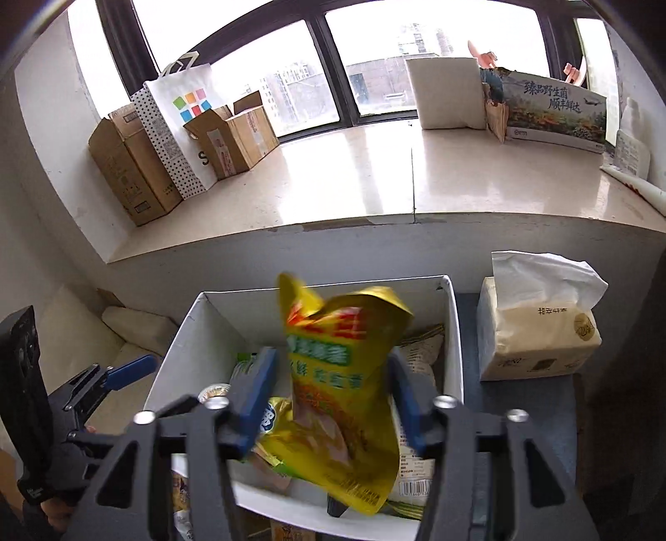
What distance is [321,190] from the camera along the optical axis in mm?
377

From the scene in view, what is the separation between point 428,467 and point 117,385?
0.911 ft

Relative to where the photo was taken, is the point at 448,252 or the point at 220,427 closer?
the point at 220,427

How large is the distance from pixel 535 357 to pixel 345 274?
269mm

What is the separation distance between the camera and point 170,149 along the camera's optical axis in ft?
1.788

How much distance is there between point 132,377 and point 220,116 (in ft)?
2.024

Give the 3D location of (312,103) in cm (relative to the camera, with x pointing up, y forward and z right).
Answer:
(59.7, 66.8, -5.0)

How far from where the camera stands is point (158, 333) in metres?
0.698

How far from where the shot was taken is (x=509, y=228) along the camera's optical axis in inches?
9.23

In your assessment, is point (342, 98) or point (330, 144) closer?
point (330, 144)

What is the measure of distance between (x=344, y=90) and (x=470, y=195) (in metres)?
0.591

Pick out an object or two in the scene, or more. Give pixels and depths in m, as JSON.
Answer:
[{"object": "yellow spicy-strip bag", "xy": [337, 383], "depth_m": 0.102}, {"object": "white box", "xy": [196, 333], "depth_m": 0.288}, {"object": "tissue pack", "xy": [537, 325], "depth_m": 0.180}]

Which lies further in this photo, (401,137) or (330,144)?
(330,144)

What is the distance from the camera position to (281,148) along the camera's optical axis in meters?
0.700

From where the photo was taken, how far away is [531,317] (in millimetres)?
186

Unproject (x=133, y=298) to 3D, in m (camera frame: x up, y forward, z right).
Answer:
(-0.036, 0.737, -0.712)

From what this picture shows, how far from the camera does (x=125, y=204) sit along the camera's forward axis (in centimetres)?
64.2

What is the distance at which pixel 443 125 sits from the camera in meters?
0.456
